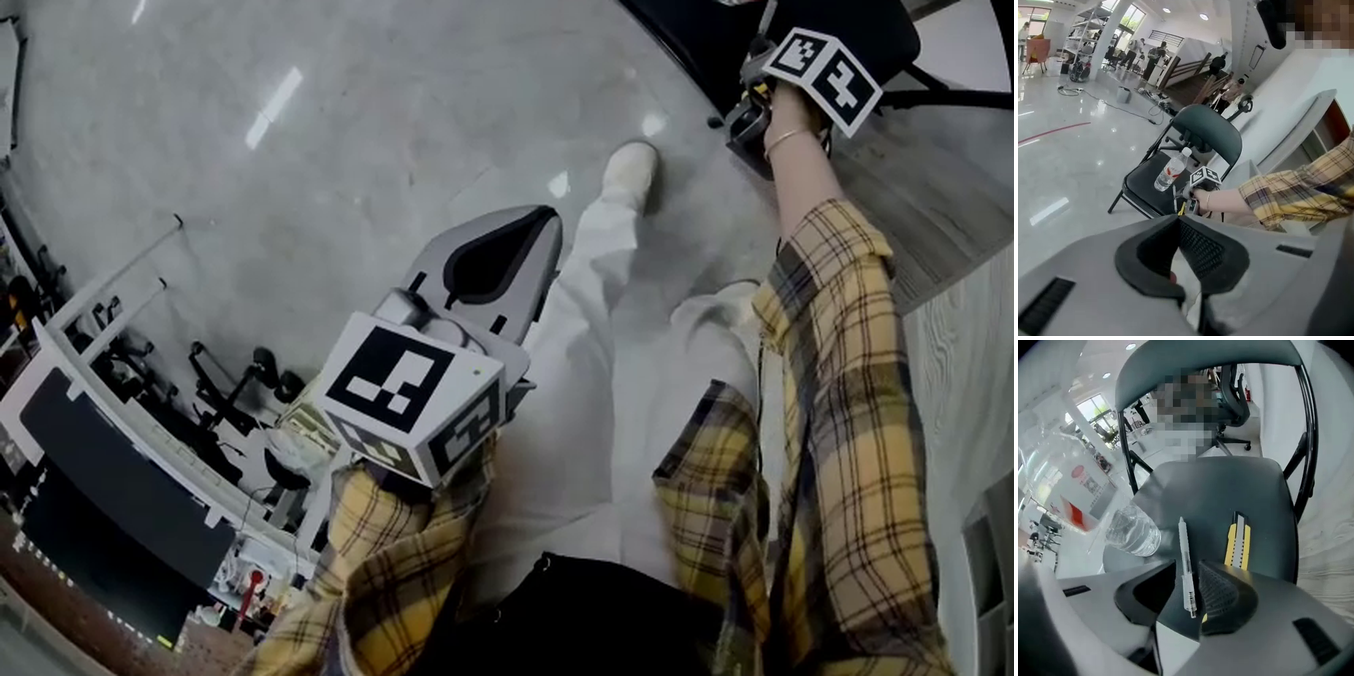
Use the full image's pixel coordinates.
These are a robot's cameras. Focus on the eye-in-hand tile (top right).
Which is further off, point (x=1191, y=188) or the black folding chair located at (x=1142, y=185)?
[1] point (x=1191, y=188) [2] the black folding chair located at (x=1142, y=185)
[2] the black folding chair located at (x=1142, y=185)
Which of point (x=1162, y=100) and point (x=1083, y=202) is the camera farther from?
[1] point (x=1162, y=100) [2] point (x=1083, y=202)
[1] point (x=1162, y=100)
Taking depth into account, what's the distance between the black folding chair located at (x=1142, y=185) and point (x=1114, y=222)?
[1] 35 in [2] 16 in
[2] 16 in
How far from the camera would you say point (x=1114, y=222) is?
[1] 82 in [2] 43 in [3] 22 in [4] 158 in
[3] 22 in
What's the camera's distance to point (x=1197, y=203)?
[1] 13 in [2] 2 in [3] 6 in [4] 3 in
[1] 13 in
